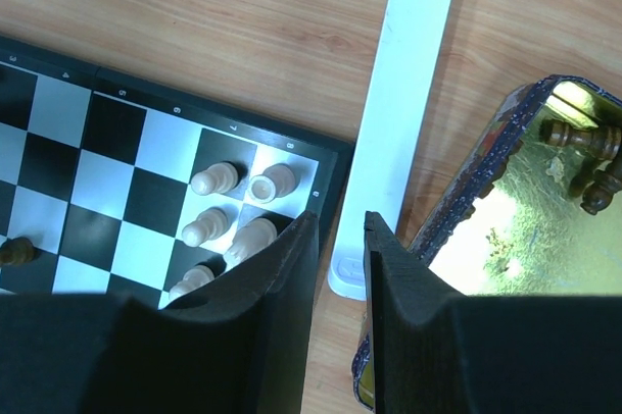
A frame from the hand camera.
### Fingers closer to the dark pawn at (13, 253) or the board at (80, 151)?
The board

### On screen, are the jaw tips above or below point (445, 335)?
Above

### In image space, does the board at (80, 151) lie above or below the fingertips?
Above

